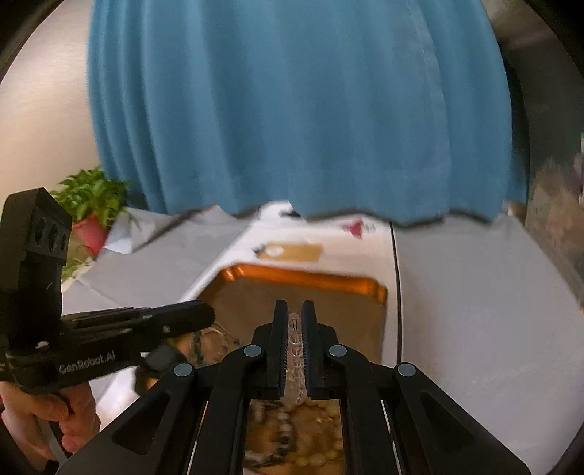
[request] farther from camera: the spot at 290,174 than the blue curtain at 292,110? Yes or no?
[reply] yes
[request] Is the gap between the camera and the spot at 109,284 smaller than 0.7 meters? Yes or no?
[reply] yes
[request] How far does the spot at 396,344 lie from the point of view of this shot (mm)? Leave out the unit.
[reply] 204
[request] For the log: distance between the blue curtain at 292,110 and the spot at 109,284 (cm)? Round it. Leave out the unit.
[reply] 56
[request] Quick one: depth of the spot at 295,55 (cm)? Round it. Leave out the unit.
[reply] 30
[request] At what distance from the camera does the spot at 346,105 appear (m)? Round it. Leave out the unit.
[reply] 0.34
